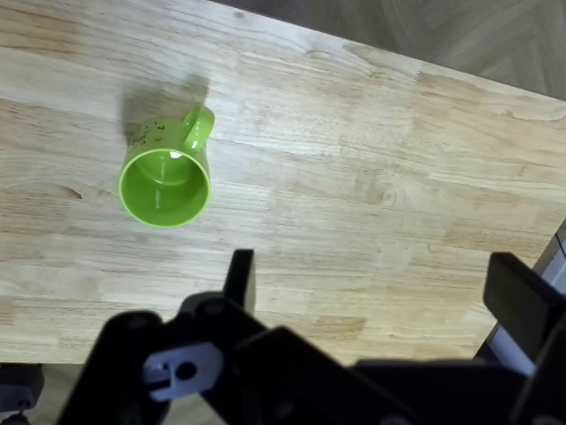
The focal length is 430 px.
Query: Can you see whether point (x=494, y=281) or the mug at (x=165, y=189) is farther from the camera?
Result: The mug at (x=165, y=189)
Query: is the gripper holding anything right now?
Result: No, there's nothing between the gripper fingers.
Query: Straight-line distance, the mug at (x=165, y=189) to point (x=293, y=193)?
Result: 0.160 meters
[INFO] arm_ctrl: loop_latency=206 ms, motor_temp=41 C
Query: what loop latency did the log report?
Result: 206 ms
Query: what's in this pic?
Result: A wrist-camera view of a green mug on a light wooden tabletop, with black gripper parts along the bottom edge.
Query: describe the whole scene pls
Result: A light wood table fills most of the view, with a shiny green mug sitting toward the left and the rest of the top mostly clear. Black gripper fingers and hardware cover the bottom of the frame. A greyish-brown wood-look floor shows past the table's edge at the top right.
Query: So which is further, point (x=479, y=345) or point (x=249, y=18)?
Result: Point (x=479, y=345)
